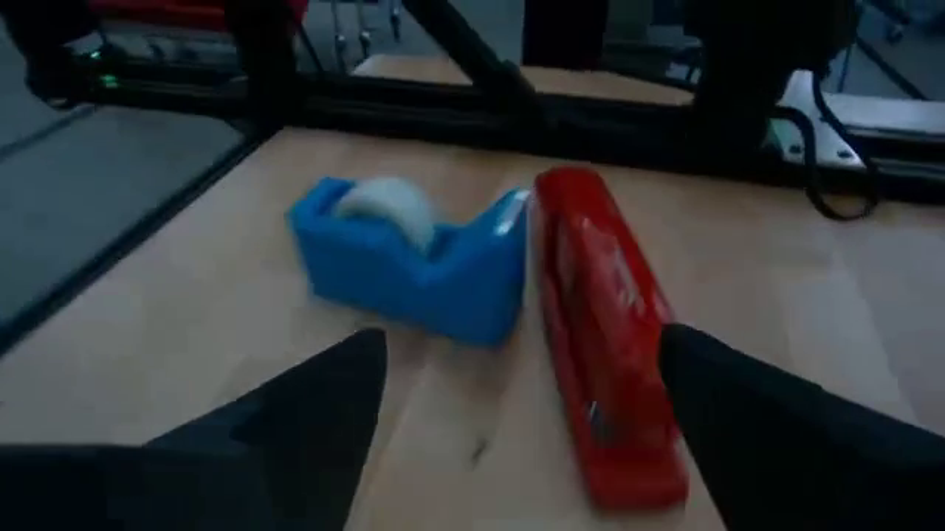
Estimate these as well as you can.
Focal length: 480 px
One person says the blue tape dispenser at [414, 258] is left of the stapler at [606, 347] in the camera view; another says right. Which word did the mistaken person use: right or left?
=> Right
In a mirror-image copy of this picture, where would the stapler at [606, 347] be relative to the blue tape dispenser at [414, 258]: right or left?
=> Left
